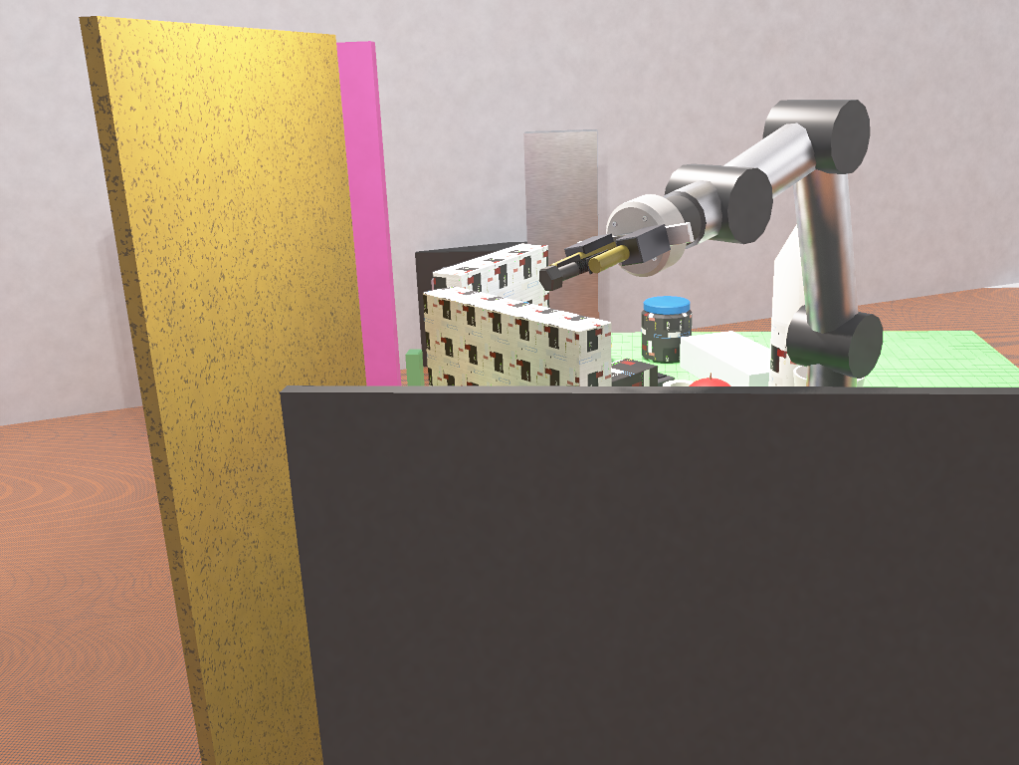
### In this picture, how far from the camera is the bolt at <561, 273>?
Roughly 0.80 meters

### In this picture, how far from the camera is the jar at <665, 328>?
Roughly 1.66 meters

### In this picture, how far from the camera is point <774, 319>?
Roughly 1.33 meters

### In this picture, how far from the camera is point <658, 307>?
Roughly 1.65 meters

